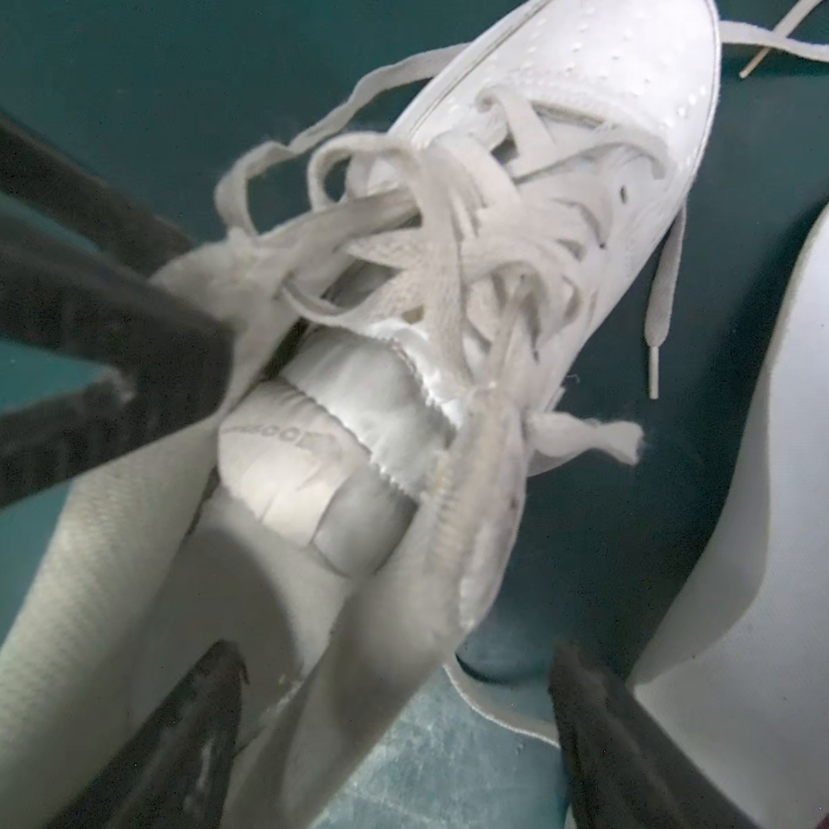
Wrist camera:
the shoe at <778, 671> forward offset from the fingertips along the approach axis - 3.8 cm.
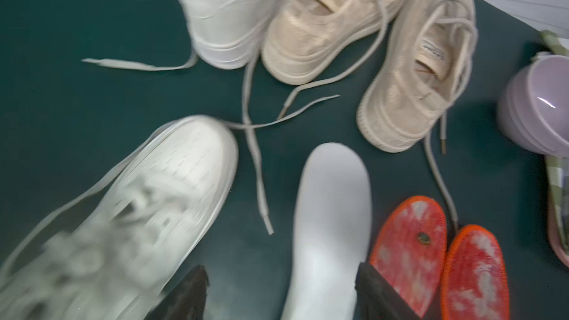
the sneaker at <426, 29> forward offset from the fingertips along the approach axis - 20.5 cm.
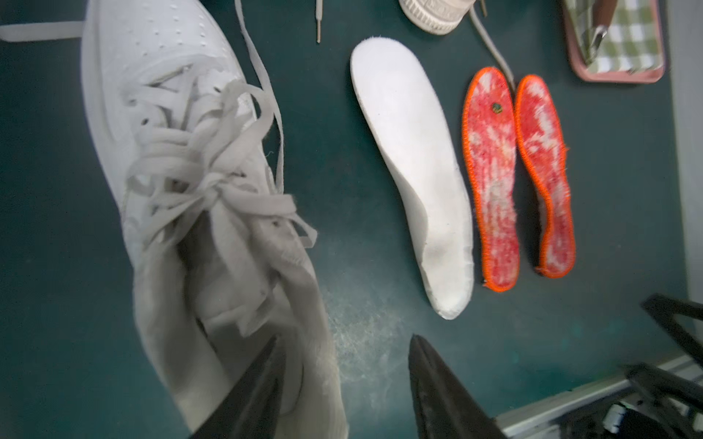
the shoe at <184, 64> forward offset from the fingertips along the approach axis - 10.1 cm.
